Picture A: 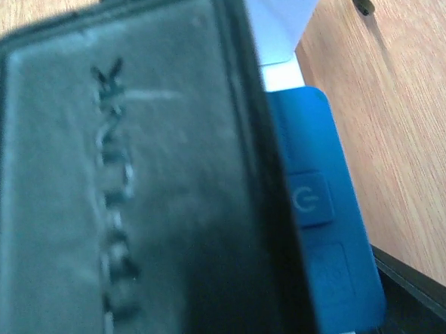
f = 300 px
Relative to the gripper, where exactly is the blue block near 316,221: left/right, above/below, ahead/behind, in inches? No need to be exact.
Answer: 1 inch right, 1 inch up and 1 inch back from the fingertips.
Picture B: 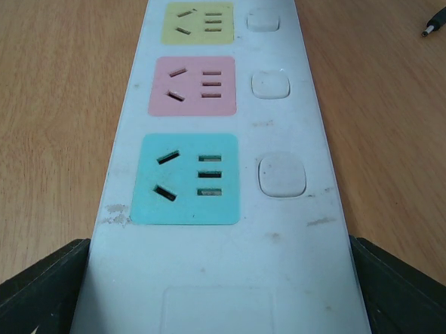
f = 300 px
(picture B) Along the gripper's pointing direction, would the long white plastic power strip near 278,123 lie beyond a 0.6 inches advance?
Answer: yes
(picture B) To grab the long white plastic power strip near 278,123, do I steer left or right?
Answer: That's right.
